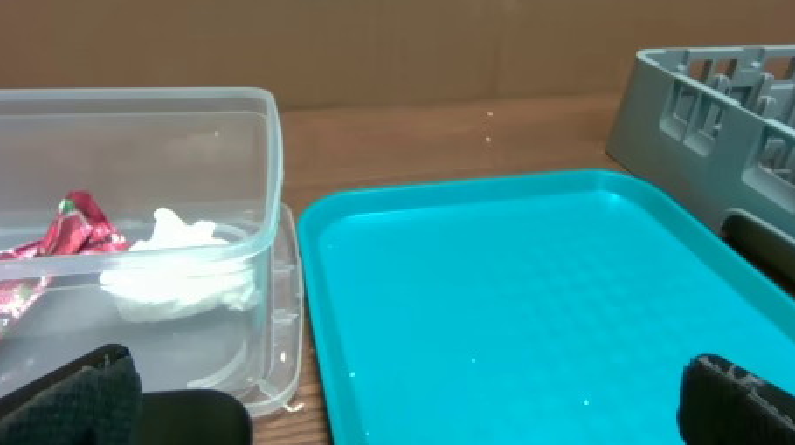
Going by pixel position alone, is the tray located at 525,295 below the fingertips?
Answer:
No.
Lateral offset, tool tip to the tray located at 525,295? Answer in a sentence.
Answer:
The left-right offset of the tray located at 525,295 with respect to the end effector is 7.5 centimetres right.
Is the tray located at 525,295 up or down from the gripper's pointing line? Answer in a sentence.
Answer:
In the gripper's frame, the vertical direction toward the tray located at 525,295 is down.
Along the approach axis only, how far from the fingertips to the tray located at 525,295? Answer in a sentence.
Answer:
The remaining forward travel before the fingers are even with the tray located at 525,295 is 23.2 centimetres.
